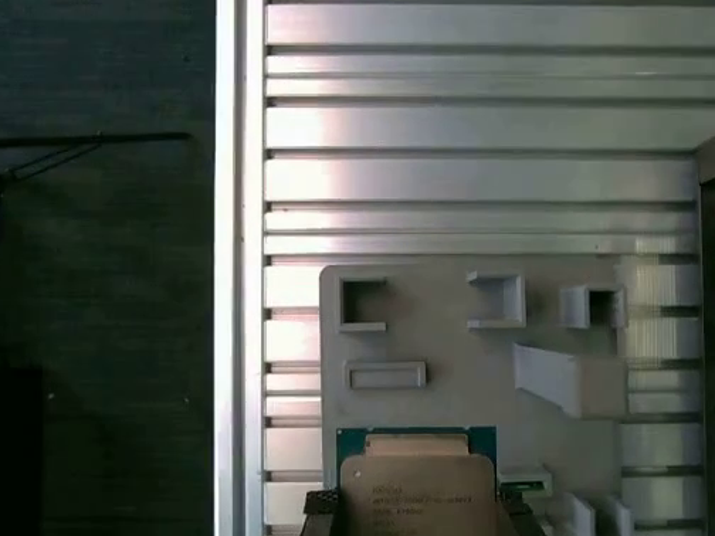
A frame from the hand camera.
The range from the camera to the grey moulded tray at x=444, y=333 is 0.407 meters.
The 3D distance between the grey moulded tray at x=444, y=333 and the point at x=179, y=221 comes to 1.002 meters.
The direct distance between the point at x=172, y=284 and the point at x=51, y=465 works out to 0.476 meters.
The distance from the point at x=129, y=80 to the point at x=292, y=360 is 1.135 meters.
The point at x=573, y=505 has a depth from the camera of 0.379 meters.
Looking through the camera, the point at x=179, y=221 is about 1.284 meters away.
